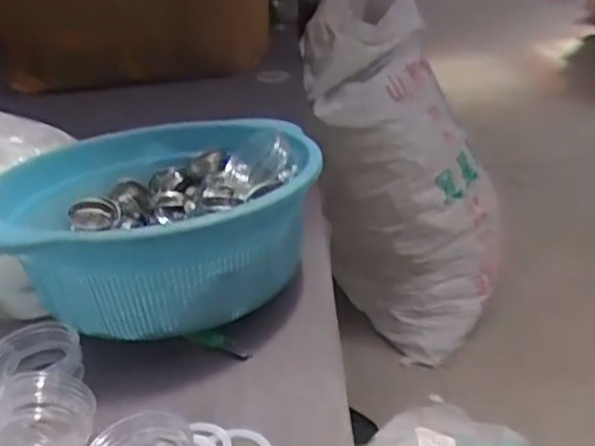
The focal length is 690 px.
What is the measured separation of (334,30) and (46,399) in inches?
42.84

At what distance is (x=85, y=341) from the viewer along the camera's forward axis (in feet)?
1.880

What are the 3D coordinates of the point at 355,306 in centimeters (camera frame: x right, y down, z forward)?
(14.3, 20.6, 170.4)

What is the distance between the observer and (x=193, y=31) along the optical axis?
4.117ft

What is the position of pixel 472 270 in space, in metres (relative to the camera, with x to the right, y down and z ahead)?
(0.420, 0.114, 1.646)

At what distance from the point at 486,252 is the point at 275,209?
4.124ft

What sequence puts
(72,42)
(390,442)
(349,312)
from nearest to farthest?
(390,442) < (72,42) < (349,312)

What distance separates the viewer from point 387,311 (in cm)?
166.1

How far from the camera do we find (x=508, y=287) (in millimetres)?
1705

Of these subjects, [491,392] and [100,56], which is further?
[491,392]

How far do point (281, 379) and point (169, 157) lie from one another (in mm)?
309

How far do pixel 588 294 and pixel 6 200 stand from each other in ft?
5.028

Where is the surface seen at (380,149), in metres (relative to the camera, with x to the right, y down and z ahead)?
(0.175, -0.156, 1.449)

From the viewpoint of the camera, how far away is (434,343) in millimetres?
1602

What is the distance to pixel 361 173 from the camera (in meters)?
1.463

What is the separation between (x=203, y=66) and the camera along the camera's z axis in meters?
1.309

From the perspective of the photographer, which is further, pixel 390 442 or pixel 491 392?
pixel 491 392

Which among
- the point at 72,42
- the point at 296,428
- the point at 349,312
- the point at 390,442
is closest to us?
the point at 296,428

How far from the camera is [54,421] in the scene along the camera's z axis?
446 millimetres

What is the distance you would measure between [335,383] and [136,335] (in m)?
0.161

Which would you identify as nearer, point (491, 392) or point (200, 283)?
point (200, 283)

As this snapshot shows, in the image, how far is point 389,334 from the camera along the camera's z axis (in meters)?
1.692

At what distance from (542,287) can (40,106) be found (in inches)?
48.87
